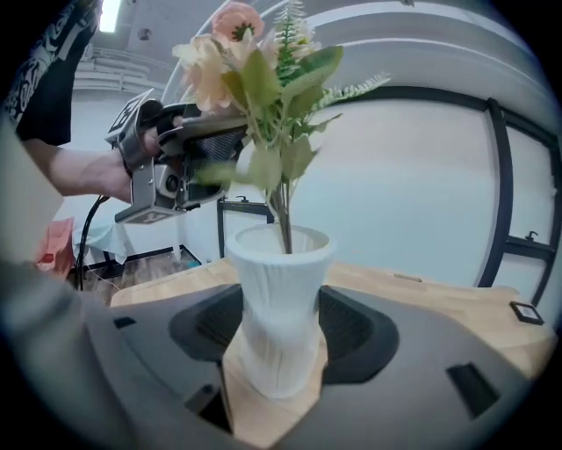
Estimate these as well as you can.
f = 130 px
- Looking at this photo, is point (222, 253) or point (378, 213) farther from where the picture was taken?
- Point (222, 253)
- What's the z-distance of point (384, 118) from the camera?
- 60 cm
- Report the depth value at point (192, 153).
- 13 cm
